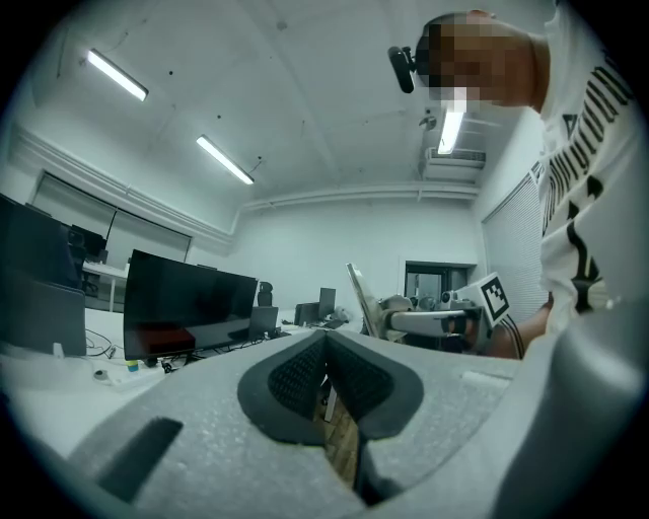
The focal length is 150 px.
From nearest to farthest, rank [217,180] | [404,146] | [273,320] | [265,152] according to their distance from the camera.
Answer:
[273,320] → [404,146] → [265,152] → [217,180]

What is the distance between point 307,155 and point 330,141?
0.526 metres

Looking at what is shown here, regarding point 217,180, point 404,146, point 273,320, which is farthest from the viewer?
point 217,180

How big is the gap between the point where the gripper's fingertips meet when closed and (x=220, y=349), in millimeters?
985

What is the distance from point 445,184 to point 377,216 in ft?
4.107

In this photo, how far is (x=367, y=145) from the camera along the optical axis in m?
2.165

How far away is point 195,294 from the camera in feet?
1.631

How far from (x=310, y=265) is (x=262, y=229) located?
165.2 cm

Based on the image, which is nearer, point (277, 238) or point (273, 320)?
point (273, 320)

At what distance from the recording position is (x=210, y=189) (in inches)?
116.21

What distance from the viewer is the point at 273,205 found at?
330.5 centimetres

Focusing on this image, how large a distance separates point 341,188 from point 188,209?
3.252 m

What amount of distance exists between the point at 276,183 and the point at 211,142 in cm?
184.5

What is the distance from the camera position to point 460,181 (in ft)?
6.255

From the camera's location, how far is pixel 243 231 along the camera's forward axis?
3.774 m

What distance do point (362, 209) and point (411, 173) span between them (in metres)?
1.228

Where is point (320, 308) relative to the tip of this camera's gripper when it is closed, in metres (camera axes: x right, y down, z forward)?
(-0.058, 0.573, 1.691)

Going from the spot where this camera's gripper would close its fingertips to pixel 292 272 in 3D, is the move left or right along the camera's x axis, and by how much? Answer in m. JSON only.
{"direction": "left", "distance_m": 0.648}

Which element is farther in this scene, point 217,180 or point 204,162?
point 217,180

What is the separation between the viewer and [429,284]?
2426mm

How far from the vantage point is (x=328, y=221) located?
2.985 meters

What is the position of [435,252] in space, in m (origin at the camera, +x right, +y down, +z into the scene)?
(1.795, -0.069, 2.180)

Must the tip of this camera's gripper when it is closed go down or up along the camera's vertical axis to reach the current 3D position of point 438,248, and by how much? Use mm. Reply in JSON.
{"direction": "up", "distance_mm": 190}

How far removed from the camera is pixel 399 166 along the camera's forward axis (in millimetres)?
2460

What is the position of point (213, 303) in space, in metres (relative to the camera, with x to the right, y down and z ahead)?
(-0.496, 0.207, 0.579)

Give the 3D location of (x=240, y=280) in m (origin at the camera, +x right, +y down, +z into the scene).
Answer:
(-0.430, 0.119, 0.722)
